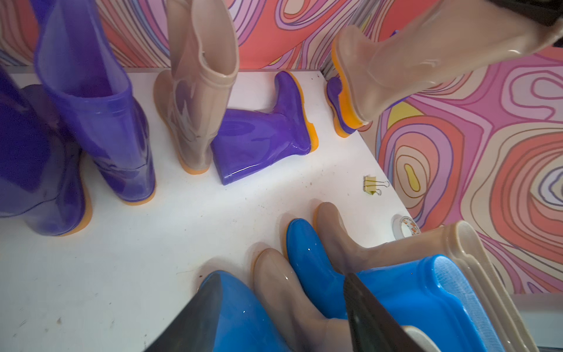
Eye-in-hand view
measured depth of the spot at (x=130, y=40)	431 mm.
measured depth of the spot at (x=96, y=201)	325 mm.
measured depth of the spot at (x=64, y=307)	265 mm.
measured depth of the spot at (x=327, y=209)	470 mm.
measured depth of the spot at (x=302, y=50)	699 mm.
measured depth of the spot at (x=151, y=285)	311 mm.
